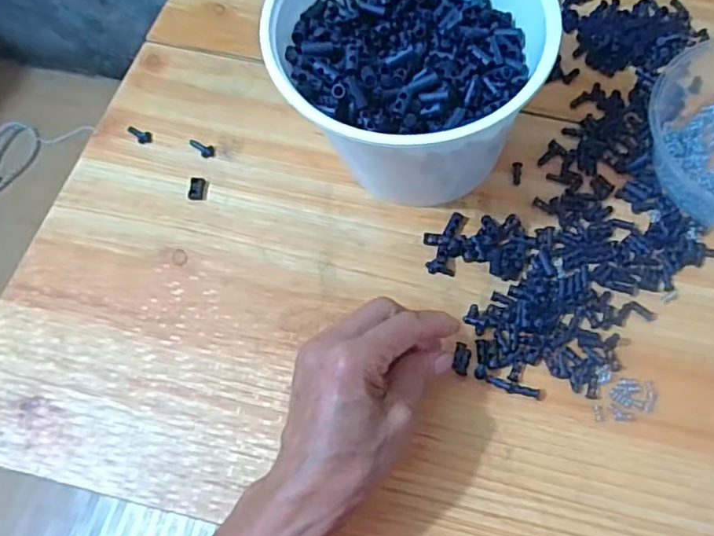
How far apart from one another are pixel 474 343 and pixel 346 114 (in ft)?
0.525

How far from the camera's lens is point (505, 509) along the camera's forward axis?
330mm

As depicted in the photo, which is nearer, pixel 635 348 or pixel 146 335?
pixel 635 348

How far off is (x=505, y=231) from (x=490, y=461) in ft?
0.498

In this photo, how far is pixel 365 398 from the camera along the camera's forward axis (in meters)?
0.283

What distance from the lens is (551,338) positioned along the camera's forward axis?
1.172 feet

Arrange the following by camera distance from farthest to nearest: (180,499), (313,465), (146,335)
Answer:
(146,335) → (180,499) → (313,465)

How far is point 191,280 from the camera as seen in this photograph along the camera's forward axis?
42.3cm

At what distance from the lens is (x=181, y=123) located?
47.2 centimetres

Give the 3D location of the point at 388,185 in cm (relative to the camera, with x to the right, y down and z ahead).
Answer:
(2.4, -5.7, 40.4)

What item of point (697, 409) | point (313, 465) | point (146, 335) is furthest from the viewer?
point (146, 335)

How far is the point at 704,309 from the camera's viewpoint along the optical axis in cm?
35.3

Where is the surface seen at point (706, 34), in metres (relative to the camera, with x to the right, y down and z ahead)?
(0.283, -0.190, 0.432)

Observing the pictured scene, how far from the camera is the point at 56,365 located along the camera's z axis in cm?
41.4

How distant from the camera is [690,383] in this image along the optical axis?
336 mm

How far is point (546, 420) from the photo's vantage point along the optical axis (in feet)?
1.126

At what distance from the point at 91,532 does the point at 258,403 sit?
64.1 centimetres

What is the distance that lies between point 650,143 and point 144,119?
38.0cm

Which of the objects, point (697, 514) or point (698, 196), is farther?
point (698, 196)

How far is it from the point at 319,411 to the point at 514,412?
0.132m

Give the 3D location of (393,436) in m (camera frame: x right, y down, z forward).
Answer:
(0.020, 0.084, 0.290)

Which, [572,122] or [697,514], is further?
[572,122]

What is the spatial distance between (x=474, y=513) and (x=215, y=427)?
0.562 ft
